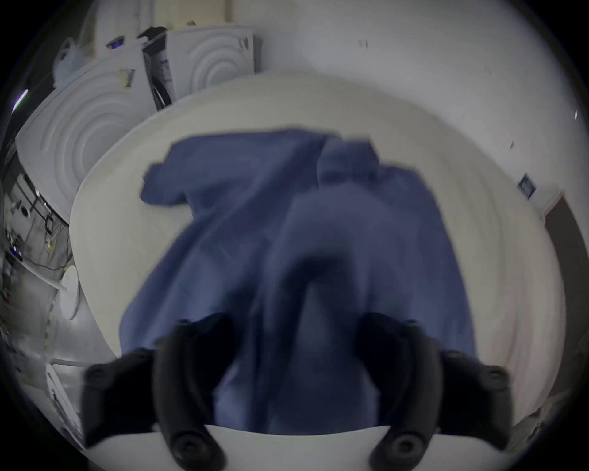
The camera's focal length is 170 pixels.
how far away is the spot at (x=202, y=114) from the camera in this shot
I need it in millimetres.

about 416 millimetres

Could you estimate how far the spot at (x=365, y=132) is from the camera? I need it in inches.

about 13.7 inches

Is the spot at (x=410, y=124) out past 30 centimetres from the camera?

yes

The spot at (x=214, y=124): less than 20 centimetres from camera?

no

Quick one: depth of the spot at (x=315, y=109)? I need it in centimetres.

about 41.9 centimetres

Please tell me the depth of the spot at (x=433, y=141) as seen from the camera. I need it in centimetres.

about 41.5 centimetres

